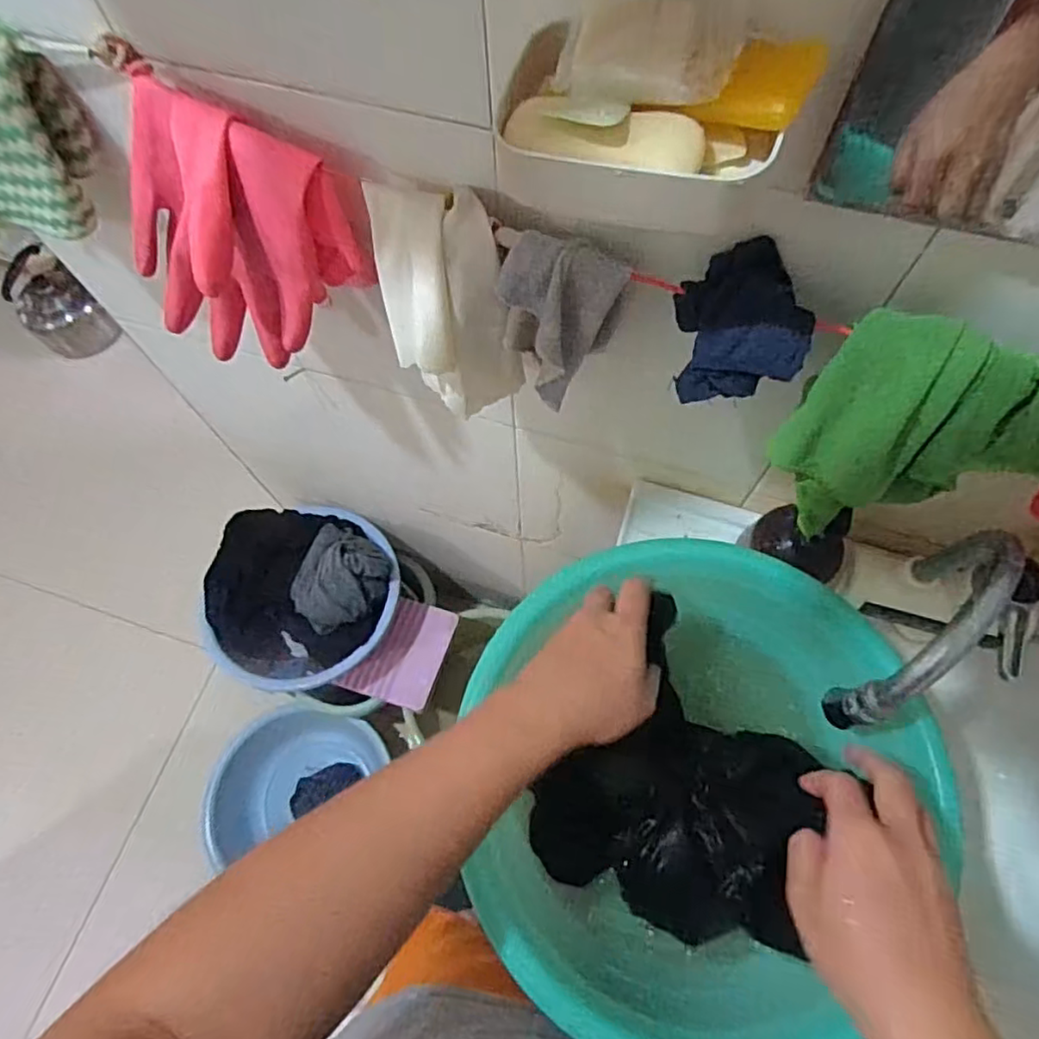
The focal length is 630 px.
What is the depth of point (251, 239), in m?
0.406
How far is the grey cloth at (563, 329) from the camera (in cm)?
43.4
